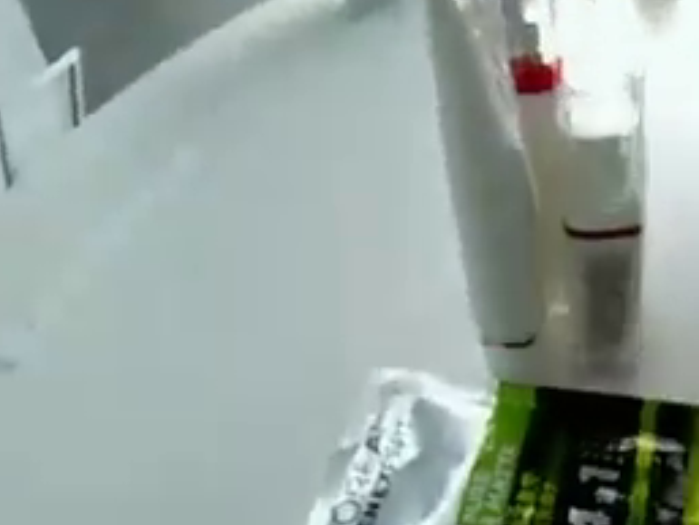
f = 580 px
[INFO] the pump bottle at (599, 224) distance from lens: 18.6cm
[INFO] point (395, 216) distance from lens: 38.5cm
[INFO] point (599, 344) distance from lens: 22.0cm
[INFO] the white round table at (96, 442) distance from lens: 31.8cm
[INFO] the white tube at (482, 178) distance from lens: 17.9cm
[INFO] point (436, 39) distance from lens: 15.1cm
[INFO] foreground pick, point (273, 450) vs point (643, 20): Point (273, 450)
